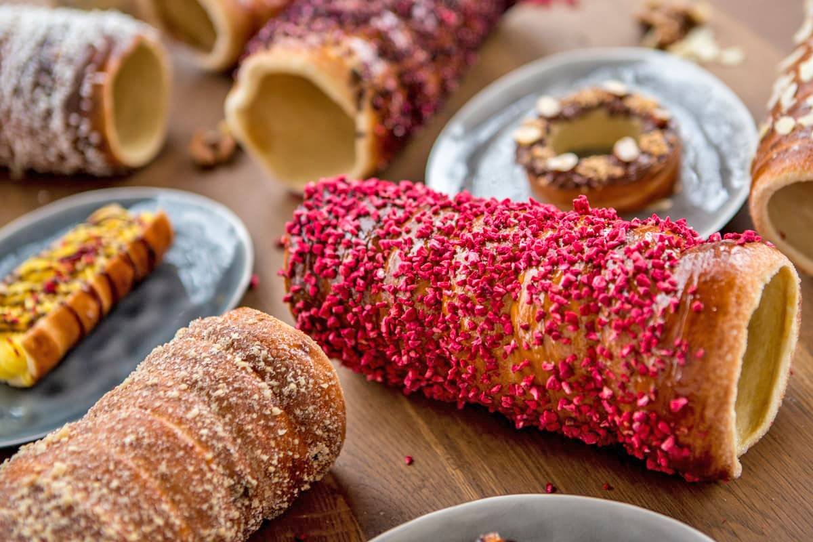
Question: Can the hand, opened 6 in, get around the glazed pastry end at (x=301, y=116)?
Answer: yes

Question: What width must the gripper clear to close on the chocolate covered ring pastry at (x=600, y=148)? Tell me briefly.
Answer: That'd be about 3.6 in.

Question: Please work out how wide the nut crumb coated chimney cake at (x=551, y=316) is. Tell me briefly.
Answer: It measures about 4.2 in.

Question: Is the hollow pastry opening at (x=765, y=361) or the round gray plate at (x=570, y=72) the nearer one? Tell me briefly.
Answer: The hollow pastry opening is in front.

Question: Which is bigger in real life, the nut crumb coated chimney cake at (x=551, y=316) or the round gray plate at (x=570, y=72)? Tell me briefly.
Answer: The nut crumb coated chimney cake wins.

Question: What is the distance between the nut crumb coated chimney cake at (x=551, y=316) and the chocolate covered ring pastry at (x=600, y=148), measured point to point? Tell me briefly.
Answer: That's roughly 8.0 in.

